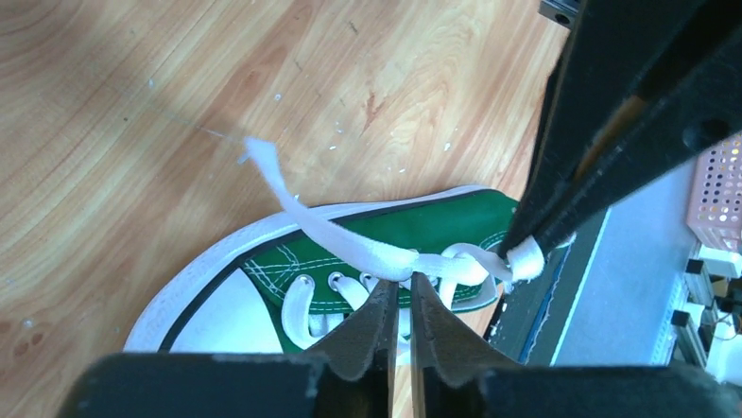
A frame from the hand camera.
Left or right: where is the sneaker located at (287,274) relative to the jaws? left
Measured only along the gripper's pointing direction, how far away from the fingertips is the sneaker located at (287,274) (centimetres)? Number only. 2.0
